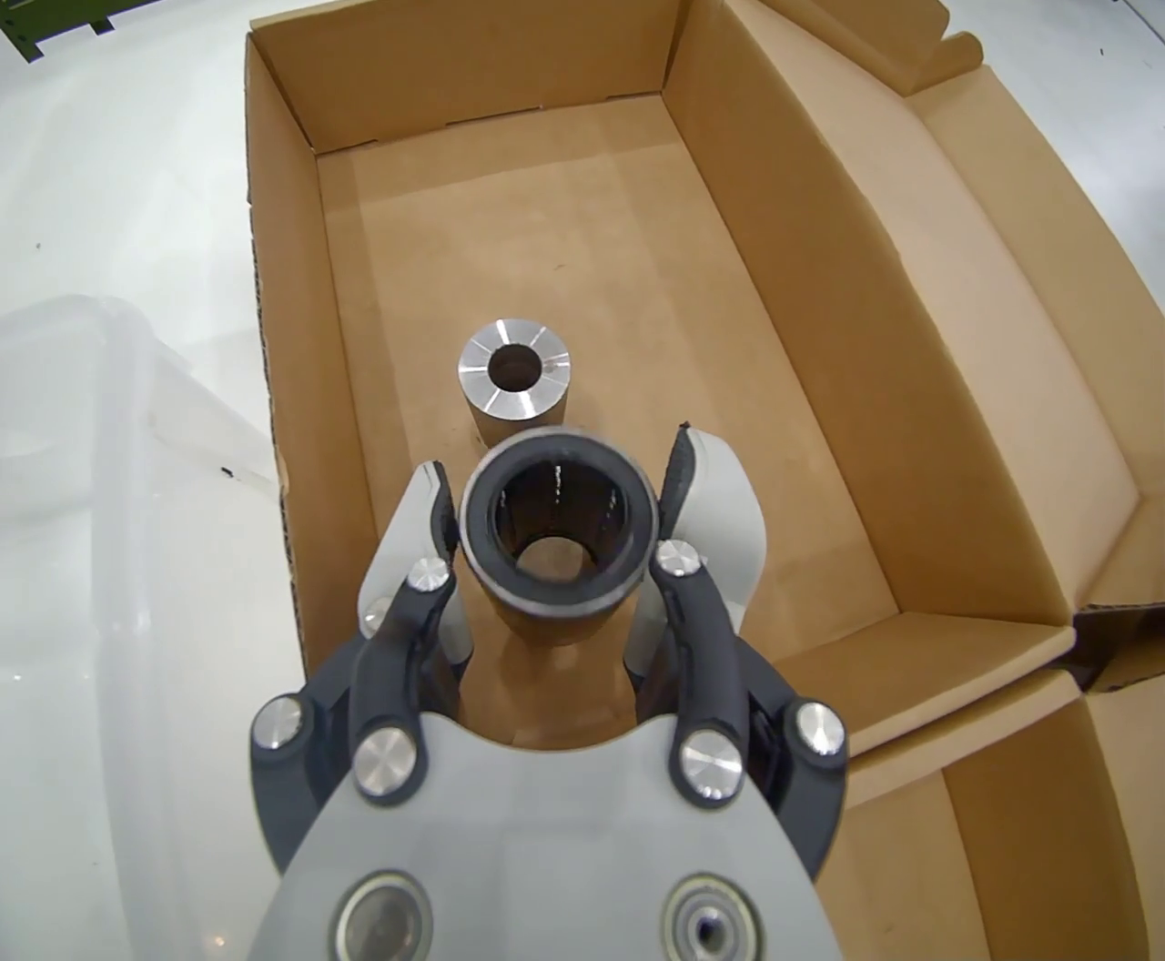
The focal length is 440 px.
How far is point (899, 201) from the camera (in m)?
0.161
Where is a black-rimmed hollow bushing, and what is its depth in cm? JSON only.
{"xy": [557, 601], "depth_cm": 9.8}
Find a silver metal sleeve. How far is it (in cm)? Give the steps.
Position in the image: (514, 415)
Edge pixels: (463, 393), (569, 358)
Apparent span = √((569 − 463)² + (393 − 358)²) = 112 px
True span ≈ 3.6 cm
Depth = focal length × true span / apparent span = 440 × 3.6 / 112 = 14.1 cm
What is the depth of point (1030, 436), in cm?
13.5
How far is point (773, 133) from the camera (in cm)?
17.6
